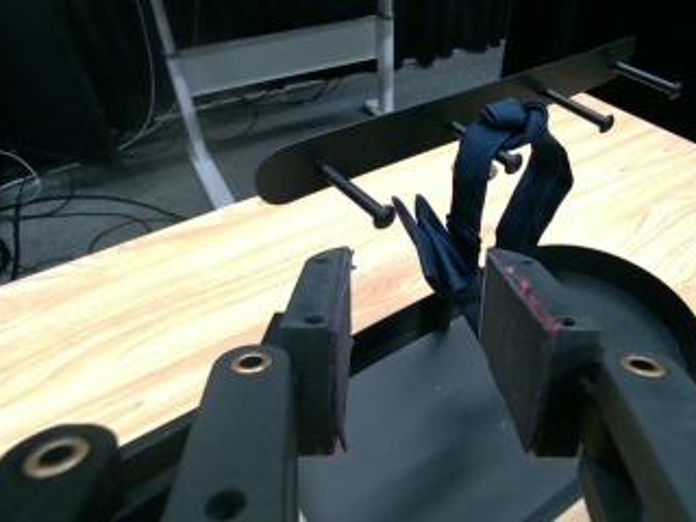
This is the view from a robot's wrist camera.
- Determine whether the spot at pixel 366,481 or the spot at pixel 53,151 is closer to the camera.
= spot at pixel 366,481
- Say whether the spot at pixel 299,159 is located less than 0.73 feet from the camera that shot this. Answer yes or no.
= yes
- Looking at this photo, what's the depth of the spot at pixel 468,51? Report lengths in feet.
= 7.8
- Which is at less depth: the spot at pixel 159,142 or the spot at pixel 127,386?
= spot at pixel 127,386
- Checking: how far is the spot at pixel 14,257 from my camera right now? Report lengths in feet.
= 4.5
